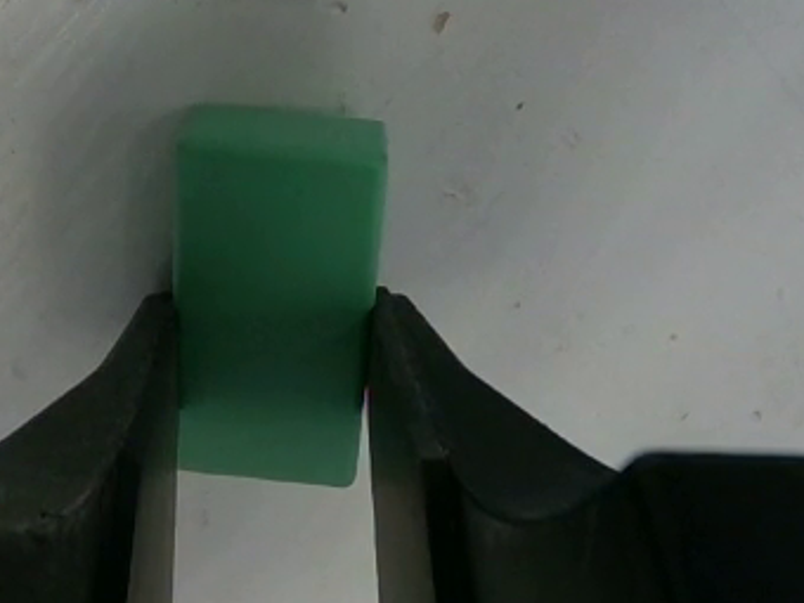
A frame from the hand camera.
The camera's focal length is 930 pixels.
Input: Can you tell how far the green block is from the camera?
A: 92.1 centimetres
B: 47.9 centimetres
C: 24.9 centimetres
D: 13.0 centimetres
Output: D
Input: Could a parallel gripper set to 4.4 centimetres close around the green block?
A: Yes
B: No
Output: A
